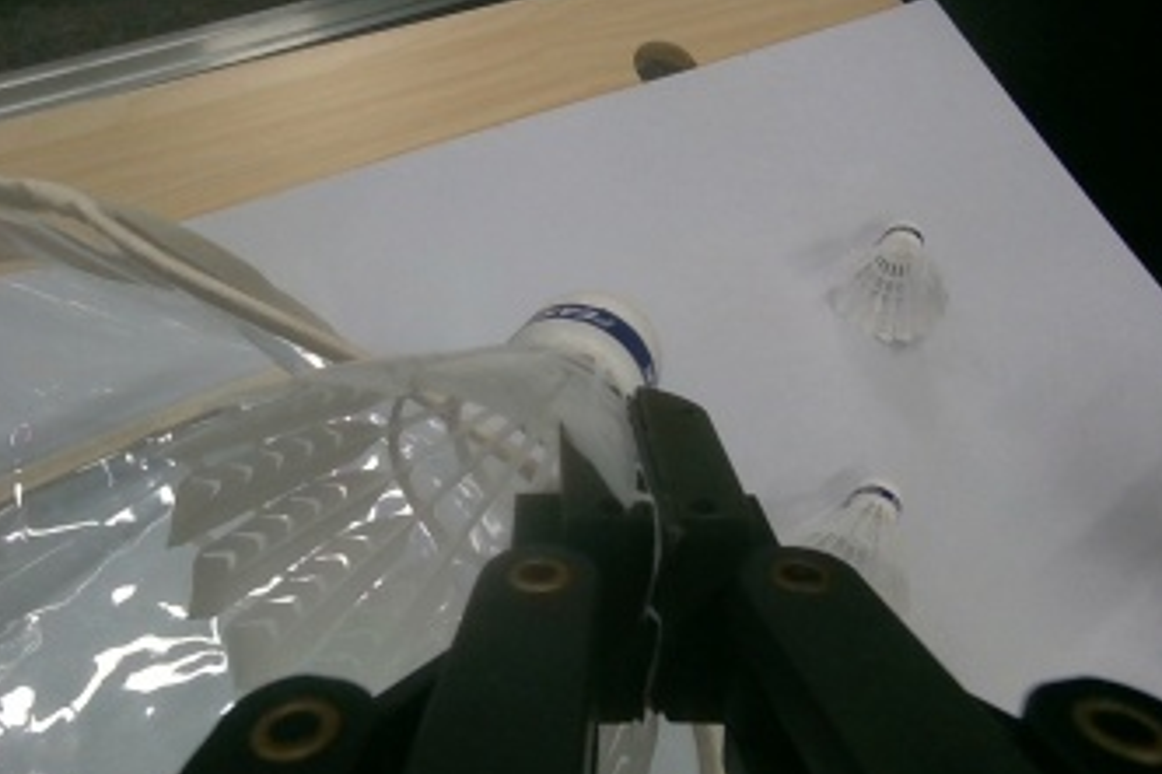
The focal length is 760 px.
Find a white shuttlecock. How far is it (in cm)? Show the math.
Pixel: (890, 295)
Edges: (865, 331), (928, 256)
Span in pixels = √((928 - 865)² + (331 - 256)²) = 98 px
Physical span ≈ 6.1 cm
Depth = focal length × physical span / span in pixels = 760 × 6.1 / 98 = 47.3 cm
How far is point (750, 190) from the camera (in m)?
0.48
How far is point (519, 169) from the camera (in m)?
0.44
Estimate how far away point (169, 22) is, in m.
1.19
